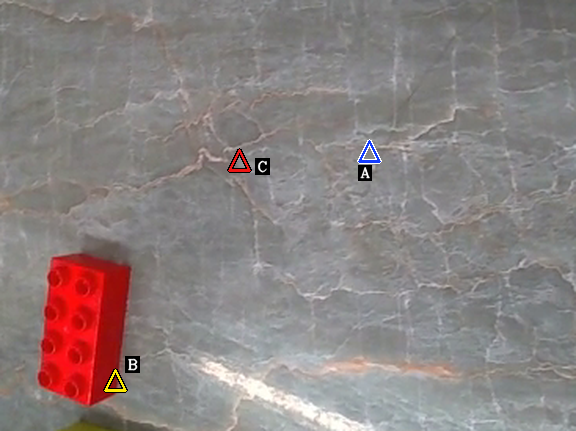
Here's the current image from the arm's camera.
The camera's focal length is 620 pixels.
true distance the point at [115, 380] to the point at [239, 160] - 12.2 cm
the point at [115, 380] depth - 28.8 cm
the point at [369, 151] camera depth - 23.6 cm
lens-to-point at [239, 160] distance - 25.9 cm
